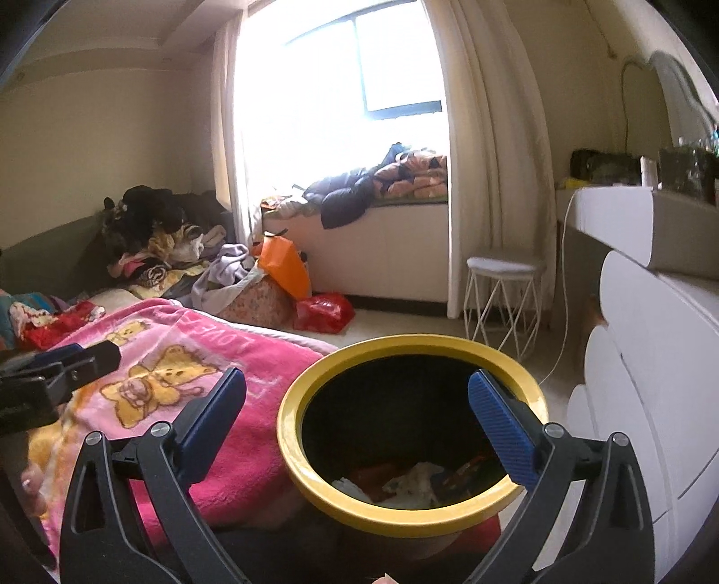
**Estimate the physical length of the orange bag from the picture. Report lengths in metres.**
0.42 meters or so.

